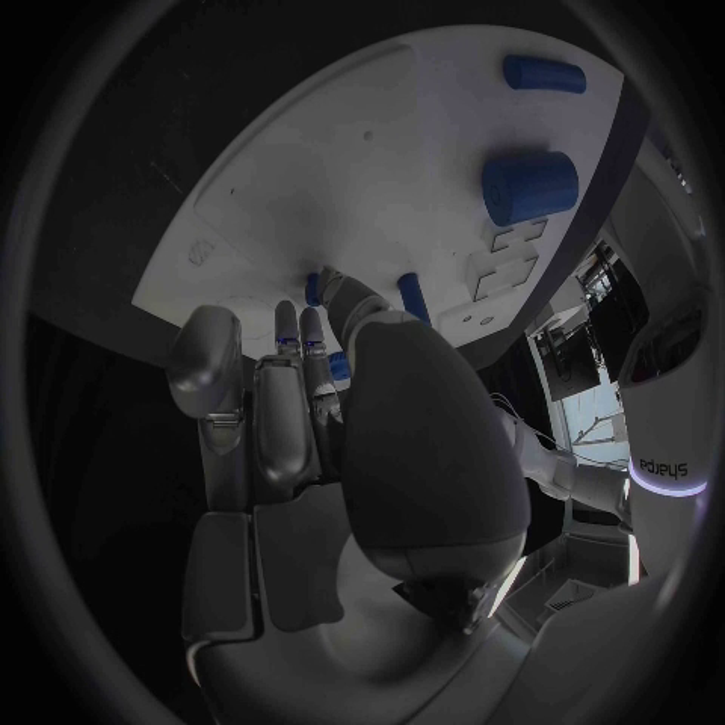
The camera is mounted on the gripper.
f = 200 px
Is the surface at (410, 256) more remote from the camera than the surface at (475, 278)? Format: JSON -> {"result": false}
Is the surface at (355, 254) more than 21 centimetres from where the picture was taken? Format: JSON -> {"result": false}
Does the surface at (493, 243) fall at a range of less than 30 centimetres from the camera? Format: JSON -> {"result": true}
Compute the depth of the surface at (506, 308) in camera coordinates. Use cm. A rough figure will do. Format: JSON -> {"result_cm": 26}
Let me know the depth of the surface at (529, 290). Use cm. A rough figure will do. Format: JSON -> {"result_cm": 23}
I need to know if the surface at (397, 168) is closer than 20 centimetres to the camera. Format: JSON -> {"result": true}
